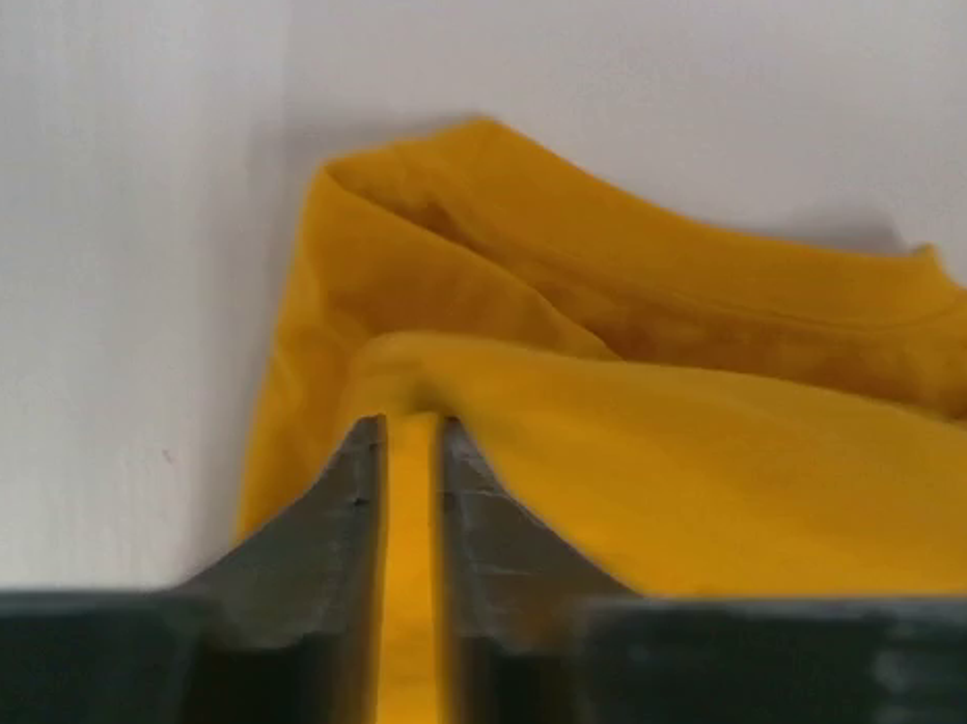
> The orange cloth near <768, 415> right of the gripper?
yes
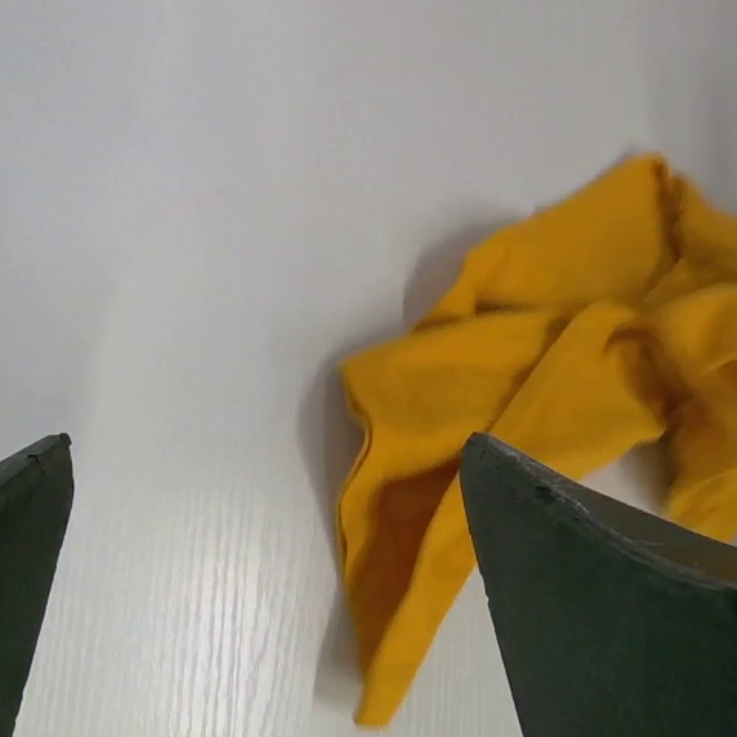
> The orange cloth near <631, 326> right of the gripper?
yes
